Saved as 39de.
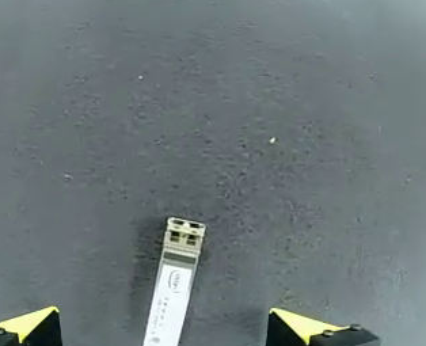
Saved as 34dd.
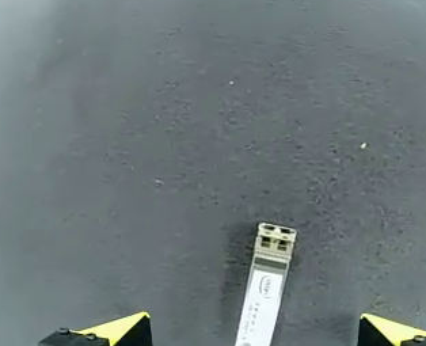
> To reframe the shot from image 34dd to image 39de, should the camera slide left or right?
Right.
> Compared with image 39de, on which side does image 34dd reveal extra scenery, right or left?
Left.
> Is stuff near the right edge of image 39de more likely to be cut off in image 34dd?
Yes.
